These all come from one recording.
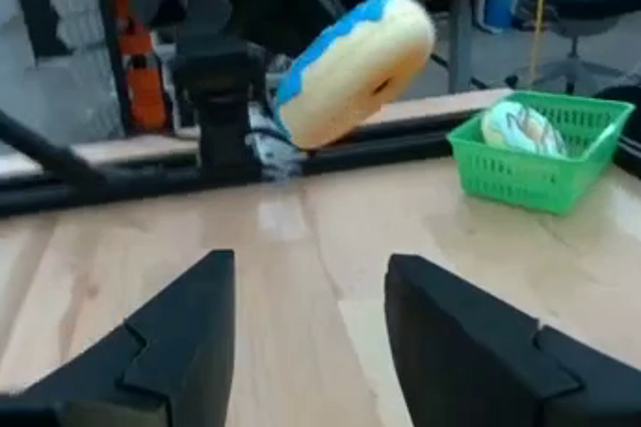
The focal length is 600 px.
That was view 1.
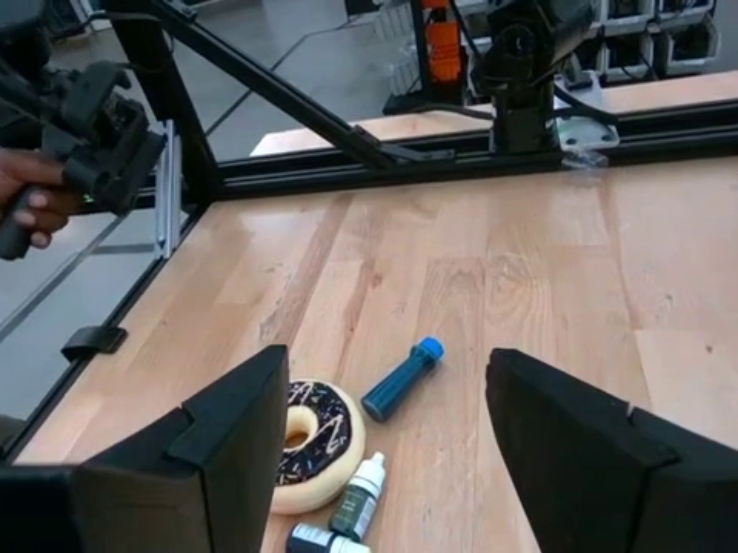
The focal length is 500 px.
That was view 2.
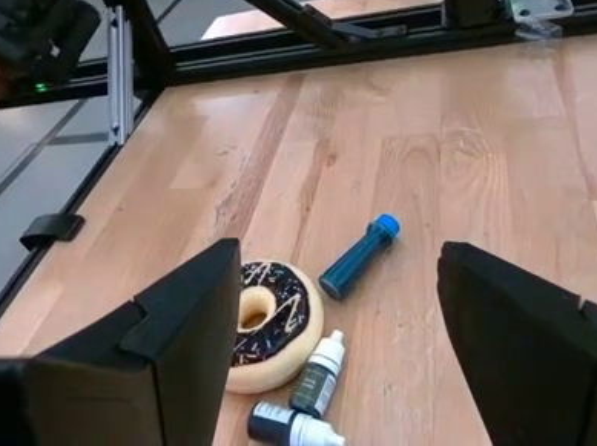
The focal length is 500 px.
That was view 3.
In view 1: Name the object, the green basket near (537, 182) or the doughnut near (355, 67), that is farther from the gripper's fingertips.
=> the green basket
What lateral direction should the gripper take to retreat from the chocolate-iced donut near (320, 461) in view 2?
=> right
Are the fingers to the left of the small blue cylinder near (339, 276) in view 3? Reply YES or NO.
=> YES
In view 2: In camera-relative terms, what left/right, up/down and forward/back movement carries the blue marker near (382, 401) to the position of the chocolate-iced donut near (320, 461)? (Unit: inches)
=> 1.4 inches left, then 0.9 inches down, then 1.4 inches back
